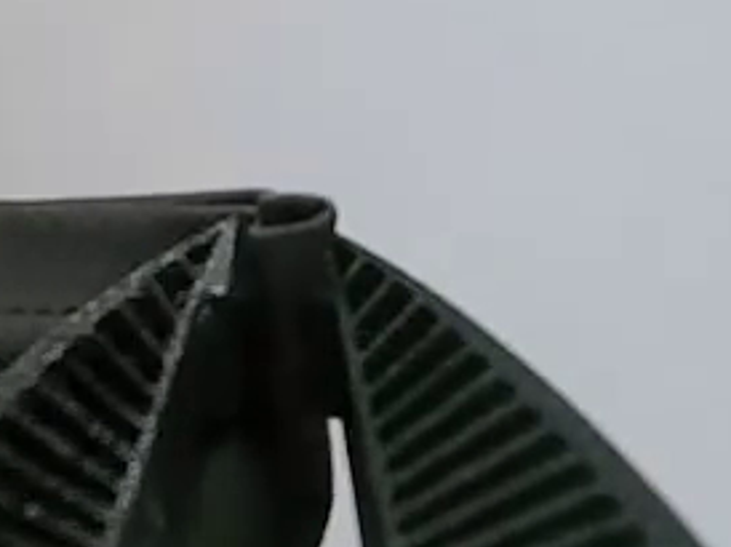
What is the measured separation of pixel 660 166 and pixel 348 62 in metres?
0.17

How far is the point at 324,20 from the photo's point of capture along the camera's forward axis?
0.61m

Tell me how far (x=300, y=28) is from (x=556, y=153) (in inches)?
6.14

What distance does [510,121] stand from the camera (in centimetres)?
56.3

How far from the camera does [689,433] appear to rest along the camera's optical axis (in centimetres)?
51.6

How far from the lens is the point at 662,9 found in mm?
538

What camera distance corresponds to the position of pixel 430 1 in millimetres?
588

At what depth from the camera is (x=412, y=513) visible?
9.9cm

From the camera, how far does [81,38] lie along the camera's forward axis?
683 mm

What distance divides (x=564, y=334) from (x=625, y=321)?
27 mm

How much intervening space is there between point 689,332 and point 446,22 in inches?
7.30

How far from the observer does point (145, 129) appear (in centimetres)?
65.6

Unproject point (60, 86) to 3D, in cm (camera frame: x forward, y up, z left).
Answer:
(68.7, 10.8, 17.7)

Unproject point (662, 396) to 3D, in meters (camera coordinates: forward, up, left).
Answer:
(0.522, -0.050, -0.124)

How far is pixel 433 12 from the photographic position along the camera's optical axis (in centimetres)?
58.7

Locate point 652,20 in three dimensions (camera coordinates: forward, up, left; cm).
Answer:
(53.9, 11.3, -12.8)
